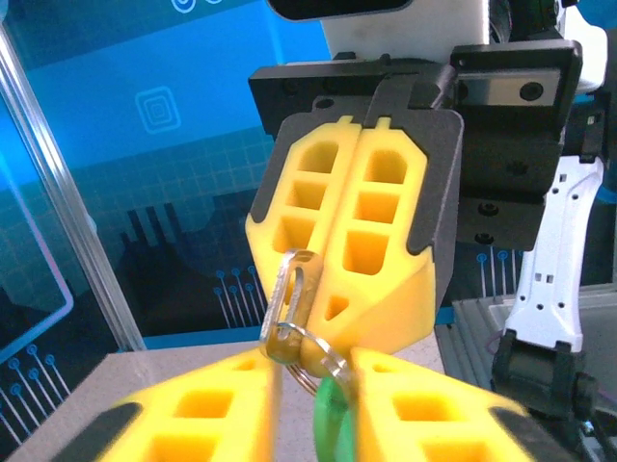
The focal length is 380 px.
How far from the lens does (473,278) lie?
0.703 m

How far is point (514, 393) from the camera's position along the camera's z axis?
37.8 cm

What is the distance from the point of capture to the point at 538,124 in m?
0.112

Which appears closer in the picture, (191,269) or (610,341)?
(610,341)

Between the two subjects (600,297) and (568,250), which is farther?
(600,297)

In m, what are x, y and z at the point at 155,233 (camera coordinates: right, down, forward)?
(-0.321, 0.006, 0.787)

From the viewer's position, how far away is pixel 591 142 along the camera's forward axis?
1.192 ft

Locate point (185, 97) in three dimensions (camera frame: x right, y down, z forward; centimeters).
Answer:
(-22.0, -23.8, 66.9)

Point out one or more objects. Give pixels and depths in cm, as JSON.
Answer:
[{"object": "key", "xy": [287, 303], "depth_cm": 8.6}]

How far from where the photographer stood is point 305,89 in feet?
0.411

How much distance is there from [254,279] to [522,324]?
527 mm

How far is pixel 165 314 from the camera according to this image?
865mm

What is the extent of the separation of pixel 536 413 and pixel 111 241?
0.808 meters

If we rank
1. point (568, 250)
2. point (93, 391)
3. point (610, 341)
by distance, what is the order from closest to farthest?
point (568, 250)
point (610, 341)
point (93, 391)

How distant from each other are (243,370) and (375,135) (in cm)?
6.7

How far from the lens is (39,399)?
2.201 ft

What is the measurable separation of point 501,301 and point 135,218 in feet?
2.436

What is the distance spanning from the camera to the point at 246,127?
67.4 cm
